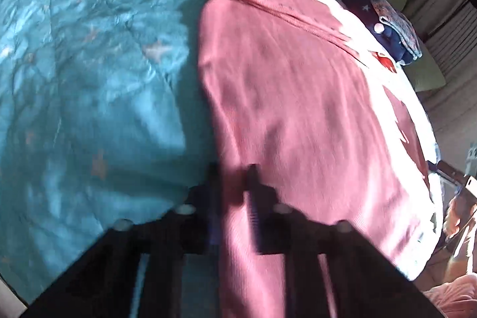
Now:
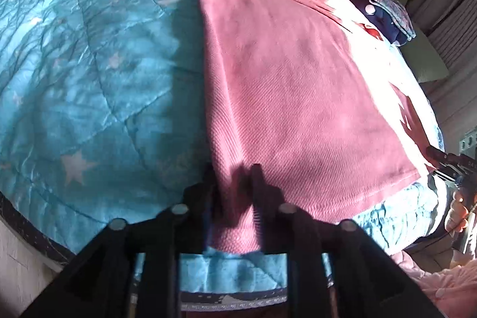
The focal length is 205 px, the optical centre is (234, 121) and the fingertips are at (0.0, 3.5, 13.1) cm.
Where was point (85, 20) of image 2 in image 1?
[57, 65]
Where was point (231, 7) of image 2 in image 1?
[243, 56]
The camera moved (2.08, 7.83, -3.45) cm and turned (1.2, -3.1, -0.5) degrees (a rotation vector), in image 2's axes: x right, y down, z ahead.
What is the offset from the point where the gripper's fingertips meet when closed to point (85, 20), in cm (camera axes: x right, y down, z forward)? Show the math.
In image 1: (57, 65)
Lens distortion: too large to triangulate
Depth ≈ 18.8 cm
Right of the camera ≈ -19.2 cm
Down from the camera ≈ -12.9 cm
From the fingertips = (right, down, depth) − fingertips = (-19.2, -12.9, 18.8) − (0.0, 3.5, 13.1) = (-19.2, -16.4, 5.7) cm
Between the fingers? no
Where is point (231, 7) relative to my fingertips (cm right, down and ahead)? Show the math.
In image 1: (243, 56)
Lens distortion: too large to triangulate
Depth ≈ 19.5 cm
Right of the camera ≈ -0.3 cm
Down from the camera ≈ -12.1 cm
From the fingertips = (right, down, depth) − fingertips = (-0.3, -12.1, 19.5) − (0.0, 3.5, 13.1) = (-0.3, -15.6, 6.4) cm
Between the fingers? no
